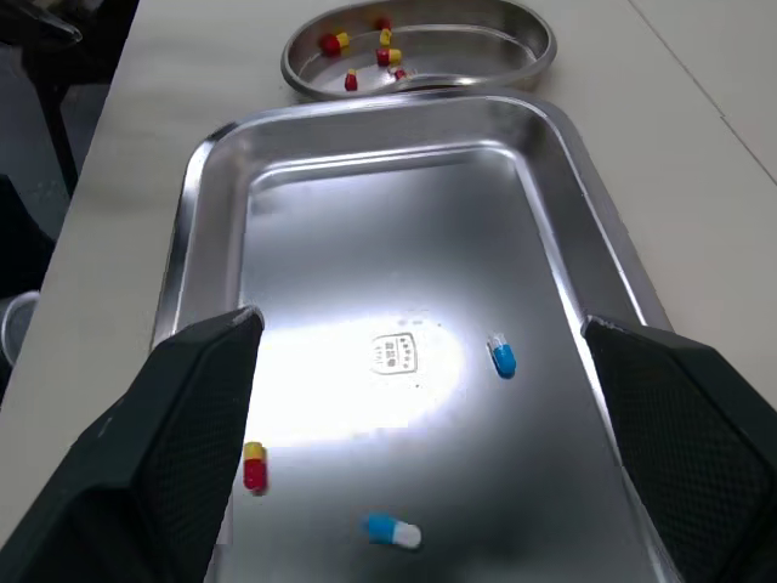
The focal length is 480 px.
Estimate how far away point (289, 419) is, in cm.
20.1
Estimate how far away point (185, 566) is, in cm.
6.5
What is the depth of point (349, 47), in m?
0.341
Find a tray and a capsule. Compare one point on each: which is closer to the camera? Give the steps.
Tray: at (457, 43), depth ~ 35.1 cm
Capsule: at (503, 355), depth ~ 20.8 cm
Comparison: 20.8 < 35.1
Closer: capsule
